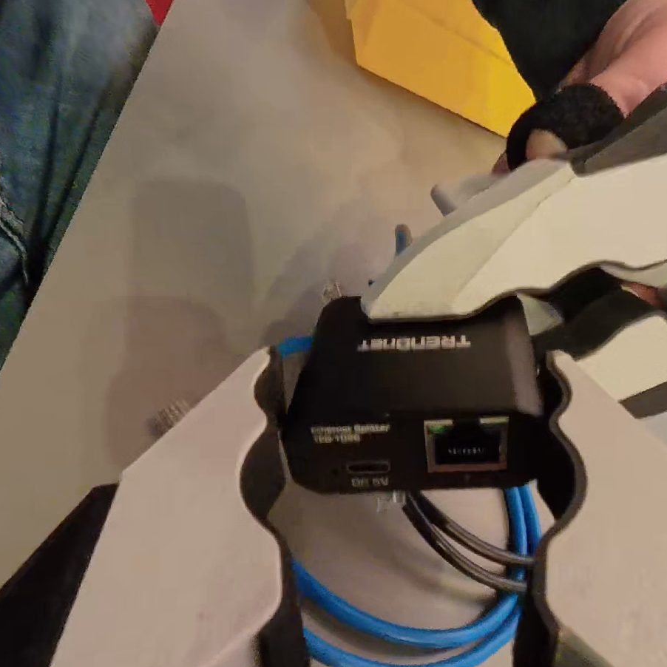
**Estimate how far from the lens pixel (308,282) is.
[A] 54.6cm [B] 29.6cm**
B

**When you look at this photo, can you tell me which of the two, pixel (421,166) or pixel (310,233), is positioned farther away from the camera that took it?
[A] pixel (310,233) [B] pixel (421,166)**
B

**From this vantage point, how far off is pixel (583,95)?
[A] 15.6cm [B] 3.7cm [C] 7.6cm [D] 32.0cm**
A

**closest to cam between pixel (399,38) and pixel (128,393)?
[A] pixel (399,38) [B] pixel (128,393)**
B

